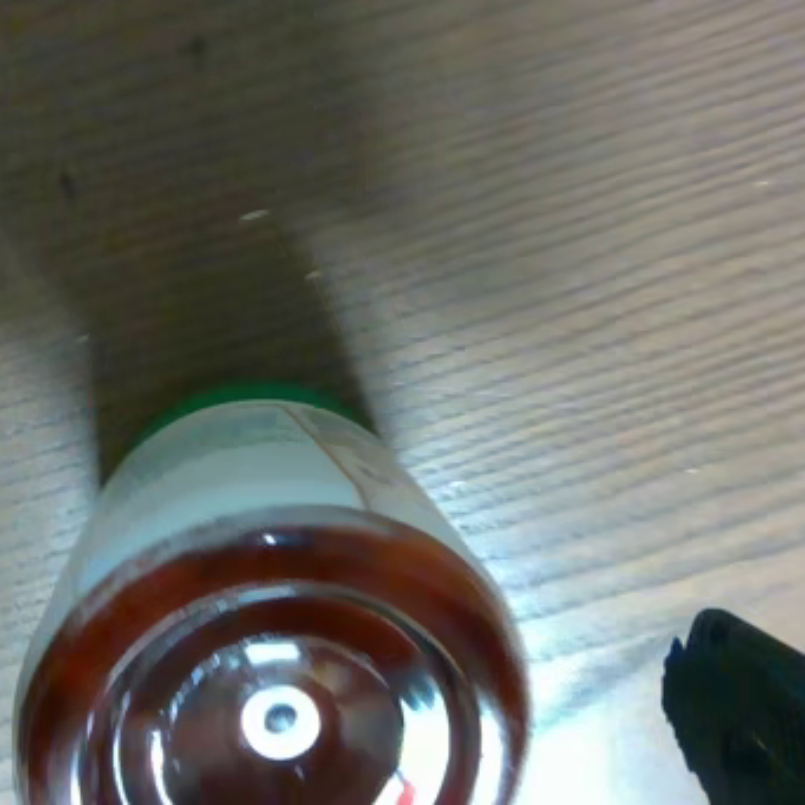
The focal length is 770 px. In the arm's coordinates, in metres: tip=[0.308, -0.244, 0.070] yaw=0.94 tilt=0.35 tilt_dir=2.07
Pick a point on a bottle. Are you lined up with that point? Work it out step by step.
Bottle: at (275, 652)
Going straight down, the gripper lands at: (312, 651)
Error right in the image ≈ -0.005 m
Error up in the image ≈ 0.001 m
Image right, in the arm's axes = (cos(yaw), sin(yaw)) = (cos(0.94), sin(0.94)) = (0.590, 0.808)
Image up, in the arm's axes = (-sin(yaw), cos(yaw)) = (-0.808, 0.590)
Move = error right * image right + error up * image up = -0.005 * (0.590, 0.808) + 0.001 * (-0.808, 0.590) = (-0.004, -0.003) m
New position = tip + move = (0.308, -0.244) + (-0.004, -0.003) = (0.304, -0.247) m
Length of the move = sqrt((-0.004)^2 + (-0.003)^2) = 0.005 m
Lined up (within 0.02 m)? 0.005 < 0.02, so yes
